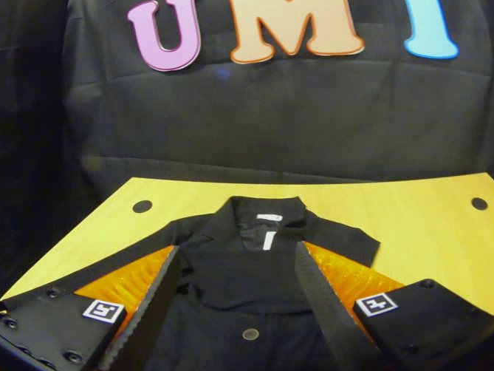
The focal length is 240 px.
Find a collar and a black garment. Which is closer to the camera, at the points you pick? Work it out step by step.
Collar: at (240, 210), depth ~ 51.2 cm
Black garment: at (247, 302), depth ~ 30.2 cm
Depths: 30.2 < 51.2
Closer: black garment
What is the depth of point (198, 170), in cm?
82.9
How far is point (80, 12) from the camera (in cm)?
66.0
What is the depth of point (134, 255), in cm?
41.0
